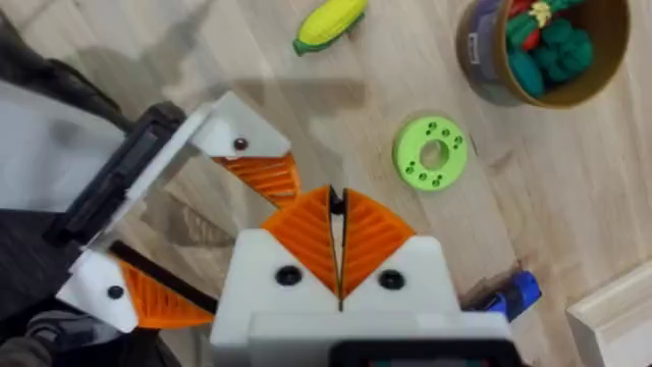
The range from the camera to the green disc @ 431,153 is 45.5 centimetres.
As for the bucket @ 539,51 and pixel 636,250, the farther away is pixel 636,250.
Pixel 402,48 appears at a camera distance of 42.2 centimetres.
